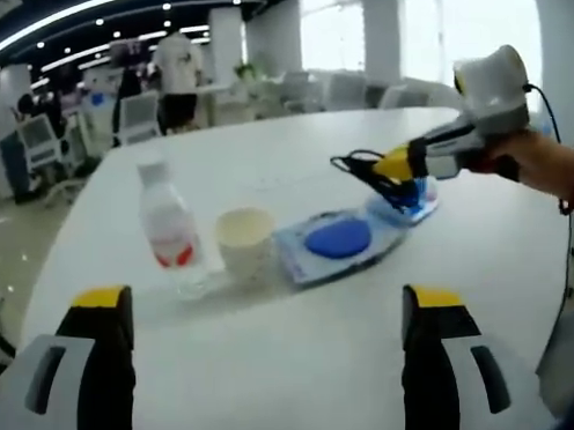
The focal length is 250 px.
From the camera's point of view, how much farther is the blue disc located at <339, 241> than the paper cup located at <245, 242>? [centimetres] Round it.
9
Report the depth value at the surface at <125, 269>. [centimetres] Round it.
30
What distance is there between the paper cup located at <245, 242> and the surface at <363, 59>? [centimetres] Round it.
336
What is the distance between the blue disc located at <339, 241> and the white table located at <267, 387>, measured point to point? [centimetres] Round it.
22
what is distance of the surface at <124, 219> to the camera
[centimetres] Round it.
41
